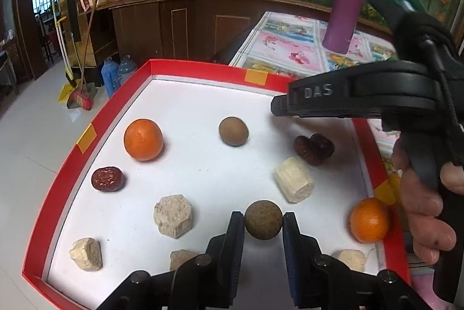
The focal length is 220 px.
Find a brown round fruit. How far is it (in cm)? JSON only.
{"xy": [263, 220], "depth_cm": 11.5}
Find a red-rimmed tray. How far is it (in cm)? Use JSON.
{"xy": [201, 69], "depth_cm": 23.2}
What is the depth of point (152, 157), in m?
0.156
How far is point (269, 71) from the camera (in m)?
0.305
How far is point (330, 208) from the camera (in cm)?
16.7
